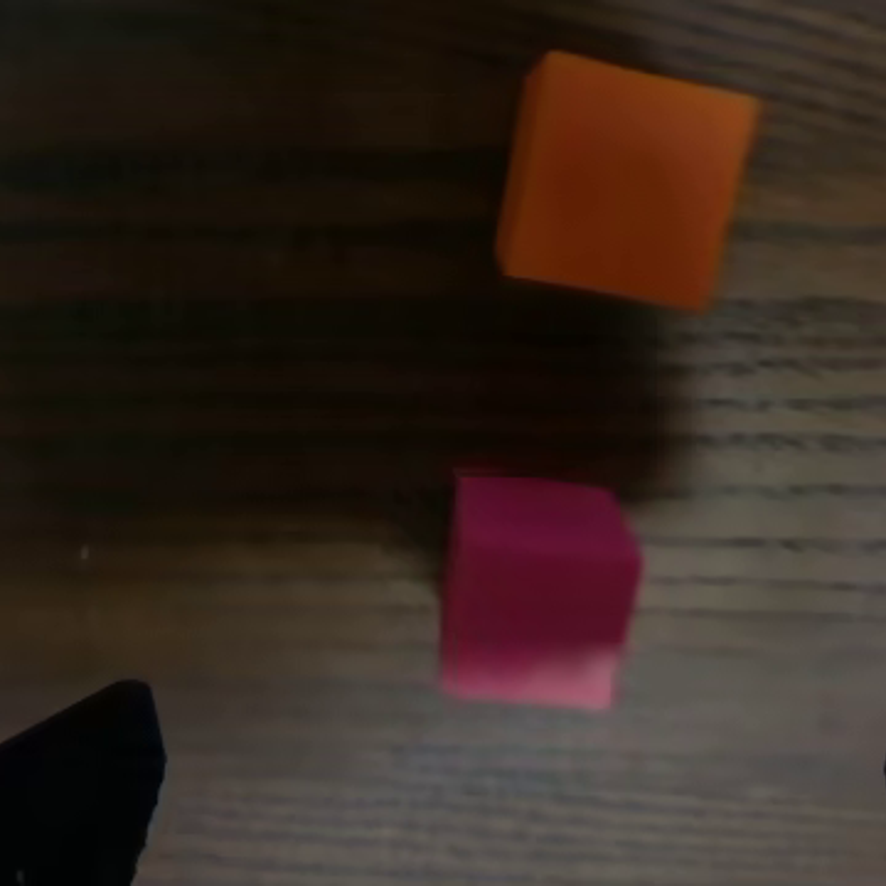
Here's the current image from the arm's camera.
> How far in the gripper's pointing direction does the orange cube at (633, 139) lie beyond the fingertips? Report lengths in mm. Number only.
28
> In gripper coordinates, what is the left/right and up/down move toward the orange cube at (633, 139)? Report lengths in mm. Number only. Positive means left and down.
(-12, -66)
